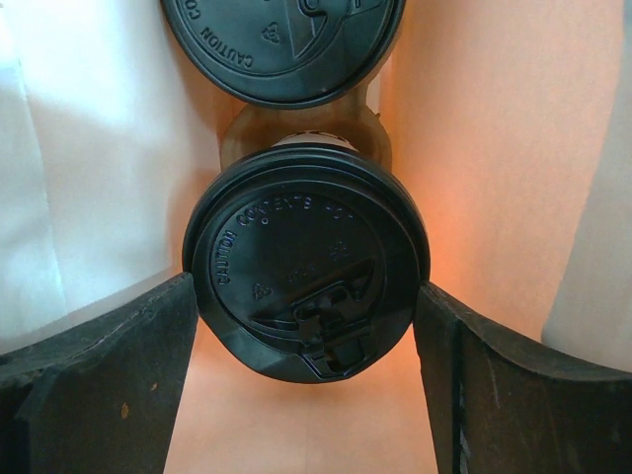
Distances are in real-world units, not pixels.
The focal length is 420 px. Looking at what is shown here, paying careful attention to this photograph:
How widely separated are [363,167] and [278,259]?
0.130 ft

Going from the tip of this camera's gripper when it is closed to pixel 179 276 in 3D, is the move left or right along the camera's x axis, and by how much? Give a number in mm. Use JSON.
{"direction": "left", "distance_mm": 41}

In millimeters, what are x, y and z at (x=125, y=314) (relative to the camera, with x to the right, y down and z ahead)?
(-47, 19, 106)

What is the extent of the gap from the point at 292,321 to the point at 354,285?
0.081ft

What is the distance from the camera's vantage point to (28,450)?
6.5 cm

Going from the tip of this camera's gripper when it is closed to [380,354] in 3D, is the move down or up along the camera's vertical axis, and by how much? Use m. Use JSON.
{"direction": "down", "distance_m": 0.023}

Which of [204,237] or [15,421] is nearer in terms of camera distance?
[15,421]

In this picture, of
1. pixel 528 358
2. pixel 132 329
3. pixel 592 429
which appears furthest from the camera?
pixel 132 329

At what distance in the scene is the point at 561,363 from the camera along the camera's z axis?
0.073 metres

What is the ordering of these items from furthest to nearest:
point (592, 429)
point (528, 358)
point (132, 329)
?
point (132, 329) > point (528, 358) > point (592, 429)

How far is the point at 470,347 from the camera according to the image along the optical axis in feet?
0.290

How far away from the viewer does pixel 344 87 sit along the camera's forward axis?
0.429 feet

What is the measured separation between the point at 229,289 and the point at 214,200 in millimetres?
30

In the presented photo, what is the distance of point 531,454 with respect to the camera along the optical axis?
6.4 centimetres

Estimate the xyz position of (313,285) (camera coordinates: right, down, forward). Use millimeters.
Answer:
(-1, 16, 139)

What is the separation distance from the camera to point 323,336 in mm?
144

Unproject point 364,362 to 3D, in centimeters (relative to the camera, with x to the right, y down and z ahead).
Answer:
(1.7, 4.3, 14.6)

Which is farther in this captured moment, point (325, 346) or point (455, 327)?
point (325, 346)

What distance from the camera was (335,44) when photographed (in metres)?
0.126

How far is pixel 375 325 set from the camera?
141 mm

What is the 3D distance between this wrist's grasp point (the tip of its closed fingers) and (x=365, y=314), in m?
0.024

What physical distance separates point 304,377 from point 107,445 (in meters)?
0.075

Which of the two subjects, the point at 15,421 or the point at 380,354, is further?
the point at 380,354

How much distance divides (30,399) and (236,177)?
0.080 metres

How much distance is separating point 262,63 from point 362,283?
75 mm

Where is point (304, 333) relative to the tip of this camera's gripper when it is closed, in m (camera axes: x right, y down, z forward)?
(0.000, 0.016, -0.005)

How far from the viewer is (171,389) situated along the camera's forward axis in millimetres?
122
